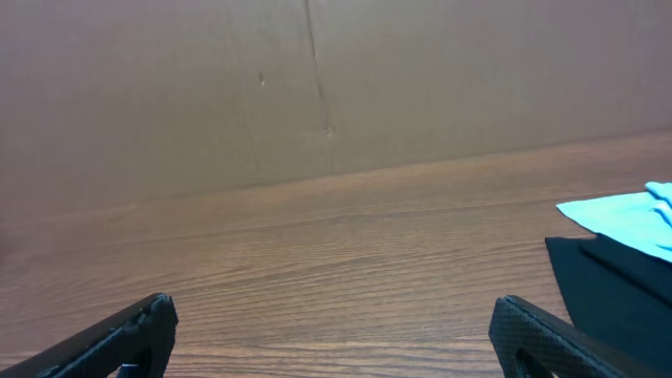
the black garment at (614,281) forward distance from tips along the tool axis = 16.8 cm.
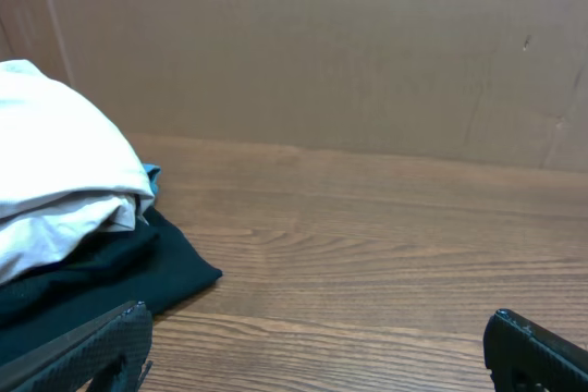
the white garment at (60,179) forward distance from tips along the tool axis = 15.0 cm.
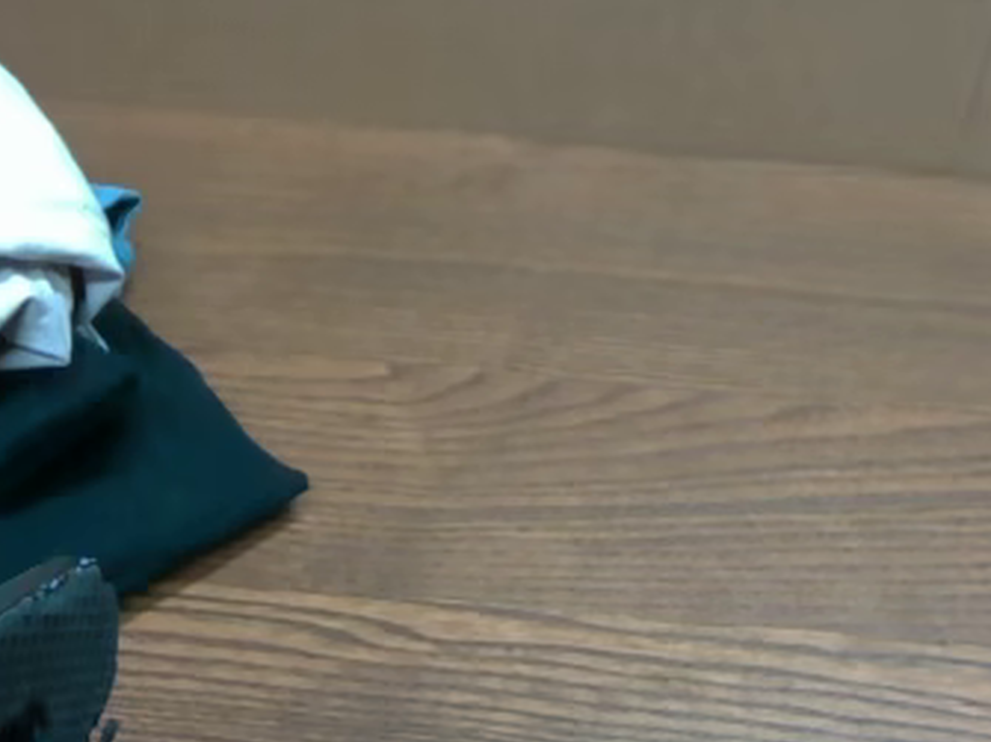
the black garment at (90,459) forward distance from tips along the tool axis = 16.6 cm.
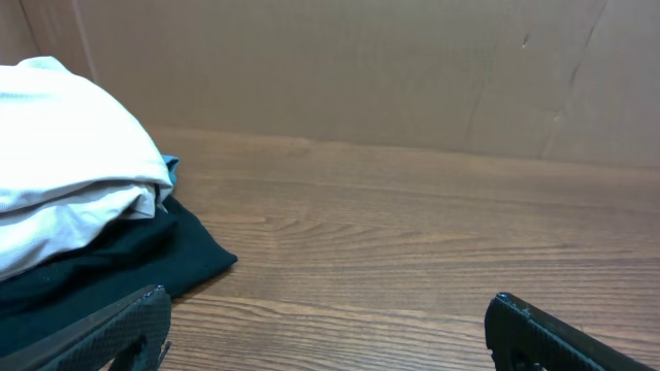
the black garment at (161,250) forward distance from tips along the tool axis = 16.6 cm.
